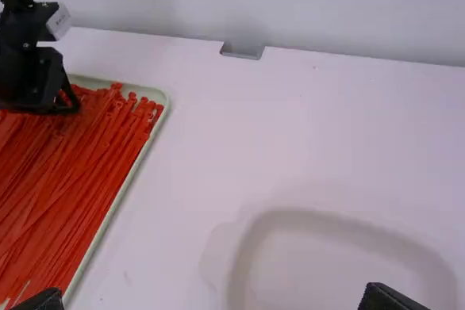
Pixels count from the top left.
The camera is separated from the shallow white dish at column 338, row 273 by 300 millimeters.
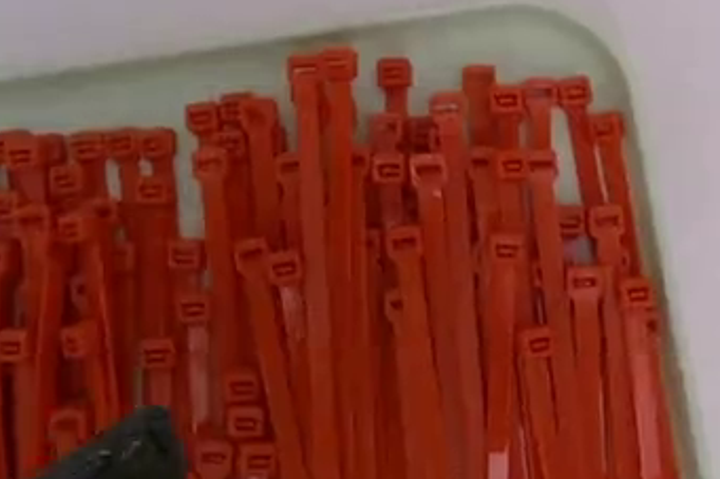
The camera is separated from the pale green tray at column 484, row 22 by 233 millimeters.
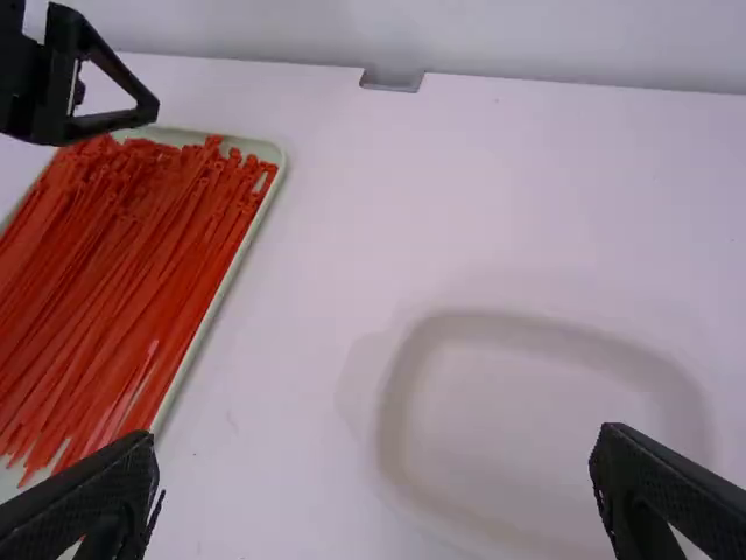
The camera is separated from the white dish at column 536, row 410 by 301 millimeters.
